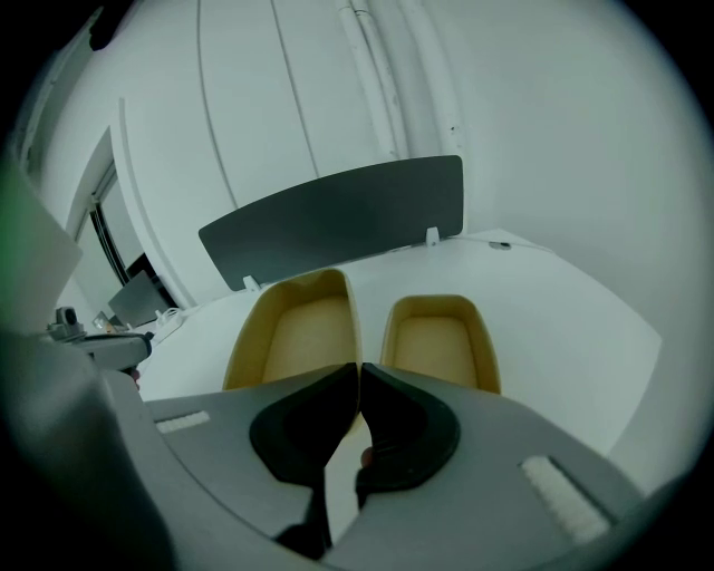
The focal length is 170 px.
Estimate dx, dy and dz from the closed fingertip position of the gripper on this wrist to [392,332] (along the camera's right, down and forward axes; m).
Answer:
(0.049, 0.014, 0.105)

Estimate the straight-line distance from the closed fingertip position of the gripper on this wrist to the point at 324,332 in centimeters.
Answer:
7.0

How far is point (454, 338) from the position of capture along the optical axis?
0.208 meters

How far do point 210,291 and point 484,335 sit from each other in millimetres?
917

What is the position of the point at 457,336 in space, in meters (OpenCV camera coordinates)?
(0.136, 0.076, 0.208)

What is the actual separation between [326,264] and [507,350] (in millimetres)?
471

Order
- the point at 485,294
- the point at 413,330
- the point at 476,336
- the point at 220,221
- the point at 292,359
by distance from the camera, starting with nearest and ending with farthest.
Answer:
the point at 292,359 → the point at 476,336 → the point at 413,330 → the point at 485,294 → the point at 220,221

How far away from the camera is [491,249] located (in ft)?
1.331

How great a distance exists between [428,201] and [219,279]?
2.693ft

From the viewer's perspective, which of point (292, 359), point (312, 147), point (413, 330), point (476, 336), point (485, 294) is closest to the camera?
point (292, 359)

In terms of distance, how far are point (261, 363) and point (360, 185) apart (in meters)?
0.416

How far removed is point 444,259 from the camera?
418 millimetres

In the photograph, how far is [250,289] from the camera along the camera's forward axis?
1.637ft

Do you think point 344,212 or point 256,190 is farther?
point 256,190

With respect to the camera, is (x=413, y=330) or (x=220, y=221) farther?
(x=220, y=221)

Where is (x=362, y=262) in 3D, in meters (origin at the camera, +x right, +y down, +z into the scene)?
(0.007, -0.057, 0.501)

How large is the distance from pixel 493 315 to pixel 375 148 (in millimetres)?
551

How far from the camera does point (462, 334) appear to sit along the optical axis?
0.208 metres

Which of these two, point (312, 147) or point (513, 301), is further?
point (312, 147)

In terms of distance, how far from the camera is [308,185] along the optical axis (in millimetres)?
374

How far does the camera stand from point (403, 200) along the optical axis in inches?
16.41

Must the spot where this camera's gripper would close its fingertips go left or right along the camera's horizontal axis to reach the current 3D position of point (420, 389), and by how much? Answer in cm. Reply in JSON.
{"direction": "right", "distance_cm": 3.4}

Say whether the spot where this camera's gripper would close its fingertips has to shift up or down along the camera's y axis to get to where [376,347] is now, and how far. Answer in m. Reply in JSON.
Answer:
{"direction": "down", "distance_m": 0.050}

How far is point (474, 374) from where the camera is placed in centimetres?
16.2

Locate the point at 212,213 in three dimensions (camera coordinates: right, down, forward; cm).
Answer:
(-52.8, -24.4, 46.5)

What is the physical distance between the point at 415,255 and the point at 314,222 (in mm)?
296

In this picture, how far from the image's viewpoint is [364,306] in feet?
1.109
